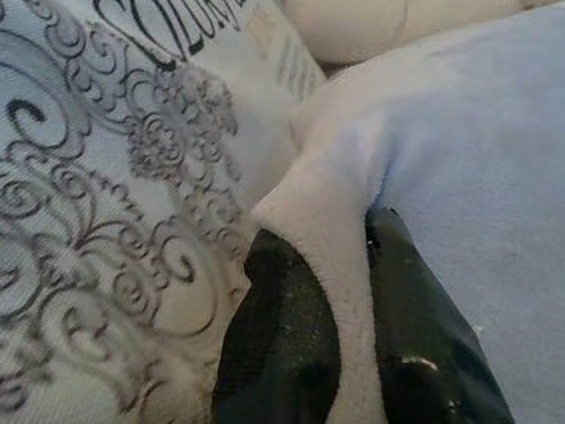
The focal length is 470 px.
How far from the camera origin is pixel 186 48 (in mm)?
353

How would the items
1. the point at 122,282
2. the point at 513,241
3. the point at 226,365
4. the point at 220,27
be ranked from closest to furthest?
the point at 226,365
the point at 513,241
the point at 122,282
the point at 220,27

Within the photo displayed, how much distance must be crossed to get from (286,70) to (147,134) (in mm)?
408

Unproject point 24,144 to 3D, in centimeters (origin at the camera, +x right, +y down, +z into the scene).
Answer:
(-8.5, -2.2, 16.0)

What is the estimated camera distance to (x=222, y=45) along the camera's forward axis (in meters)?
0.436

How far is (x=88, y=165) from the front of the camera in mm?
184

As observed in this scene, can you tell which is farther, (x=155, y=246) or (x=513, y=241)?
(x=155, y=246)

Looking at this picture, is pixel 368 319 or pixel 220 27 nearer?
pixel 368 319

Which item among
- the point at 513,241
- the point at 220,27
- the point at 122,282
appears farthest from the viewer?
the point at 220,27

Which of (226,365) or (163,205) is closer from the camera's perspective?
(226,365)

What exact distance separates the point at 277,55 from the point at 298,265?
584 mm

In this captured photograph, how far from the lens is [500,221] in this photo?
0.101 m

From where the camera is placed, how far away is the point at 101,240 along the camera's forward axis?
0.168 metres

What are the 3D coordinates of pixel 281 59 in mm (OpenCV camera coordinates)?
(0, -201, 625)

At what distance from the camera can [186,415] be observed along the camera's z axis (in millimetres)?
153

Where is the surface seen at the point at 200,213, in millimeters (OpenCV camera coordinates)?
(-40, 1, 241)

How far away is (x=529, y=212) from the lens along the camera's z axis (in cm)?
10.1

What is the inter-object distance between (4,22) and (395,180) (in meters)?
0.161

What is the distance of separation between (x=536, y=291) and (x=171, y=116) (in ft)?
0.728

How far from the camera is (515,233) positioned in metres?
0.099

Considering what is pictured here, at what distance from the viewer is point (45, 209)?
0.503 ft

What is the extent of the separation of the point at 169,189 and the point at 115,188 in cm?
3.8
